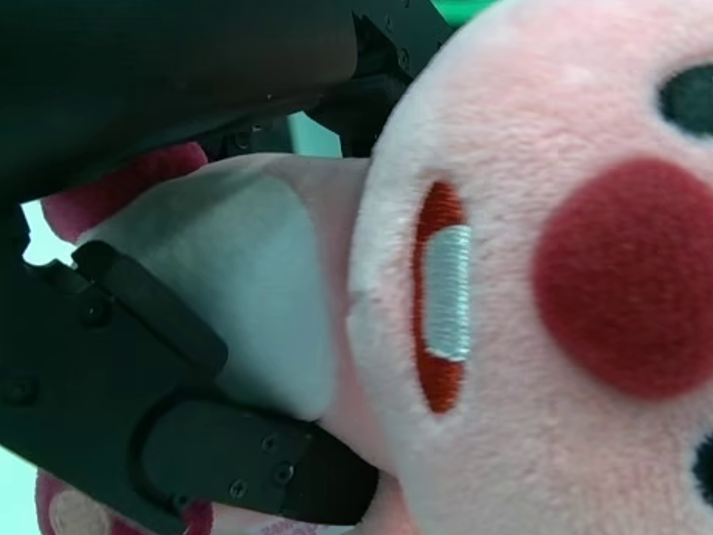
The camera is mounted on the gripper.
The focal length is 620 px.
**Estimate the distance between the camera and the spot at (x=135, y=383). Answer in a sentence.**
The range from the camera to the spot at (x=135, y=383) is 8.1 cm.

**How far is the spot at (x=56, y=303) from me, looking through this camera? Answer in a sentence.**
In this image, the depth of the spot at (x=56, y=303) is roughly 7.5 cm.

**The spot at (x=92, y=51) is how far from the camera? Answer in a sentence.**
From where the picture was taken, the spot at (x=92, y=51) is about 6.2 cm away.

